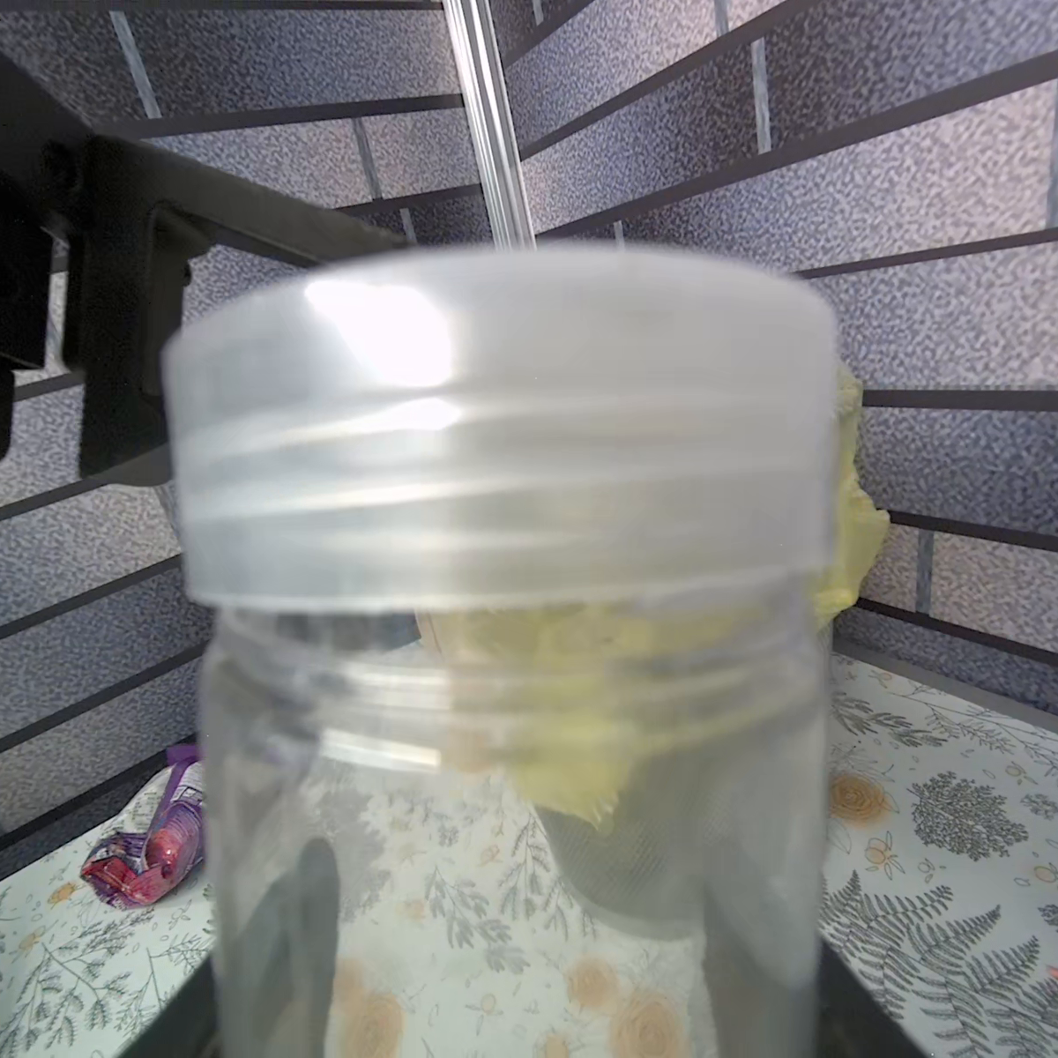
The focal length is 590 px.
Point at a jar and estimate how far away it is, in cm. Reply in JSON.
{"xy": [525, 920], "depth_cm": 4.9}
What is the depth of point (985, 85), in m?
0.353
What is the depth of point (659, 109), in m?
0.522
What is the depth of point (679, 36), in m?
0.486
